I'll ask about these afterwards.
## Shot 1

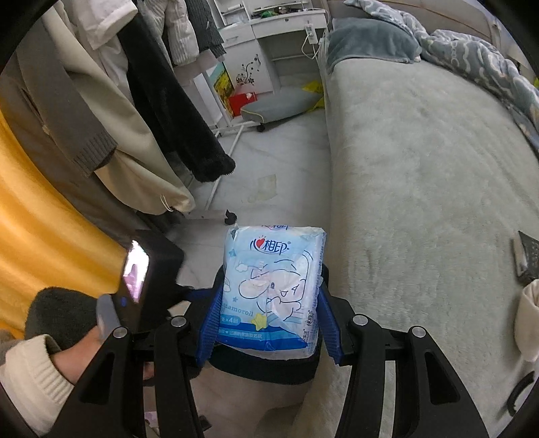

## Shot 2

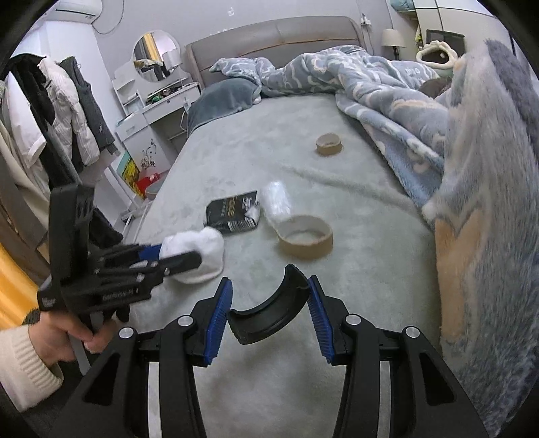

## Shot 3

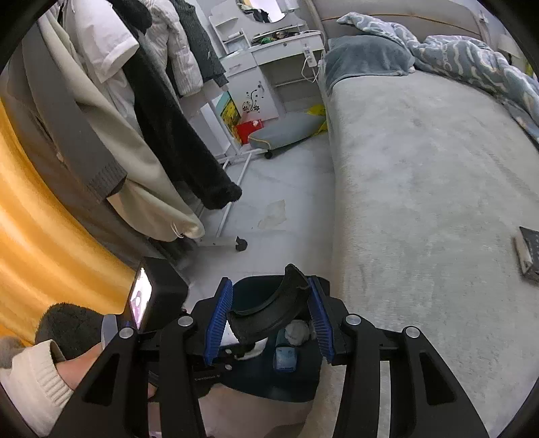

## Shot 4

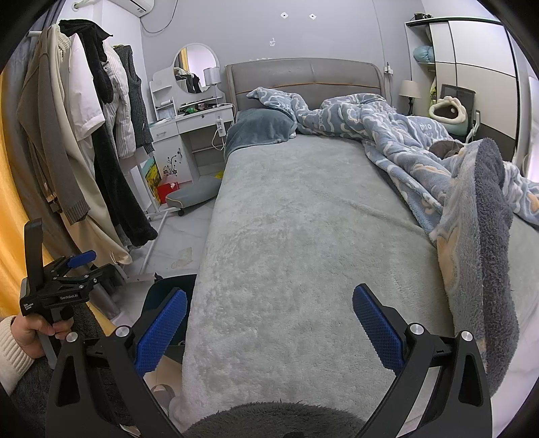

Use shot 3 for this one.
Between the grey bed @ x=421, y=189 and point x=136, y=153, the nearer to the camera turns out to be the grey bed @ x=421, y=189.
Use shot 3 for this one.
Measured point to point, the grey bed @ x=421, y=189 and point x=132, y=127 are 56.0 cm apart.
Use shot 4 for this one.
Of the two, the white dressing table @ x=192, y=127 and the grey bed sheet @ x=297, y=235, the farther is the white dressing table.
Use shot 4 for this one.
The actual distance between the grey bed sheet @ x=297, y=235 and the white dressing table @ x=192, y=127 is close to 154.9 cm.
